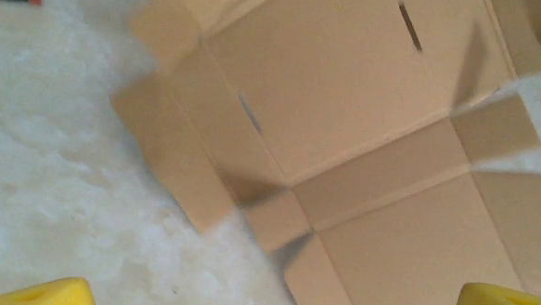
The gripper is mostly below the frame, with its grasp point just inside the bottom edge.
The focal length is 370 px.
the box at 320,60 vertical misalignment, end effector frame	0.019 meters up
lens-to-box at 320,60 distance	0.294 meters
the box at 320,60 side relative to gripper (left/right)	right
